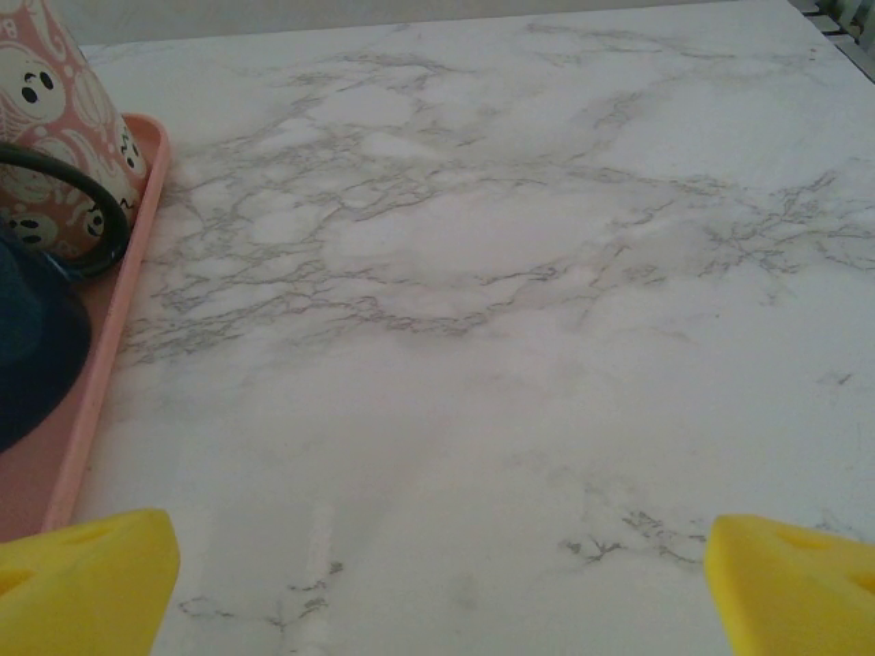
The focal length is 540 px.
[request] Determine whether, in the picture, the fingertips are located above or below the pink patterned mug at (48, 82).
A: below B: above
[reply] A
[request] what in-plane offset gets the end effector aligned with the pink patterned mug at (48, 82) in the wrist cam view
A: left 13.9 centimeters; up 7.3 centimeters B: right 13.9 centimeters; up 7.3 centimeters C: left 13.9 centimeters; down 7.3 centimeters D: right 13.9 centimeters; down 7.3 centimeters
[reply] A
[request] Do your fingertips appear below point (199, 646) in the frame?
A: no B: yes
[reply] A
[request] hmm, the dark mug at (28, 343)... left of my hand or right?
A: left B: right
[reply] A
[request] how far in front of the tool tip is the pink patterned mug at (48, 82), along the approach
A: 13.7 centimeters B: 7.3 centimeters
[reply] A
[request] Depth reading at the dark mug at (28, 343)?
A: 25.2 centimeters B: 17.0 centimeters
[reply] B
